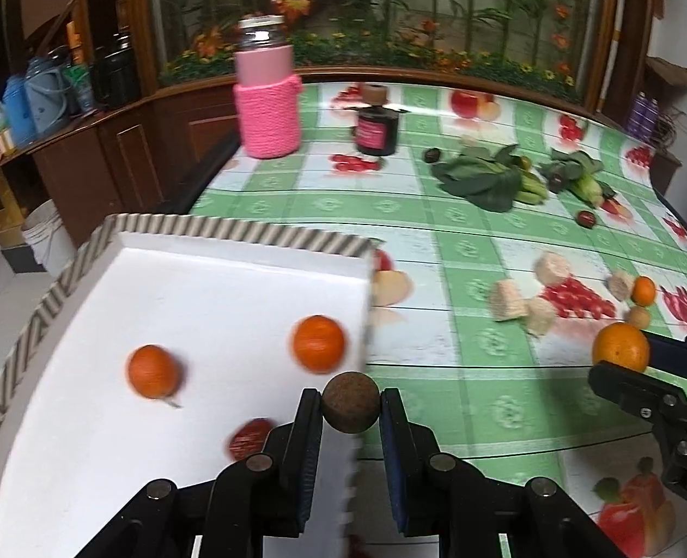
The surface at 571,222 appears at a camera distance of 32.7 centimetres.
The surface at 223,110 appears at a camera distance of 109.6 centimetres.
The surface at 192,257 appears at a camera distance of 24.9 centimetres.
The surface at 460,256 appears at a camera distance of 27.2 centimetres.
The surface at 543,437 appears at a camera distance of 15.8 centimetres.
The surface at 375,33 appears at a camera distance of 99.7 centimetres.
